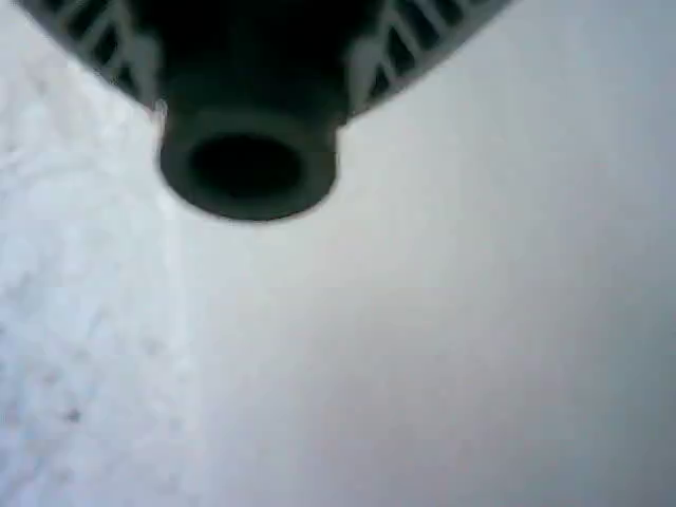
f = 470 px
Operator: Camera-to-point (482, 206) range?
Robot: 199 mm
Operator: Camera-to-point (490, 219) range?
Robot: 200 mm
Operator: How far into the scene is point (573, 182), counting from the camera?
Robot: 193 mm
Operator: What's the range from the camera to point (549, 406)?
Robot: 213 mm
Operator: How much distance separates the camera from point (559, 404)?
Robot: 213 mm
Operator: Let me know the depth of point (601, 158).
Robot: 190 mm
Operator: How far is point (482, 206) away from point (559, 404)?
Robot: 95 mm
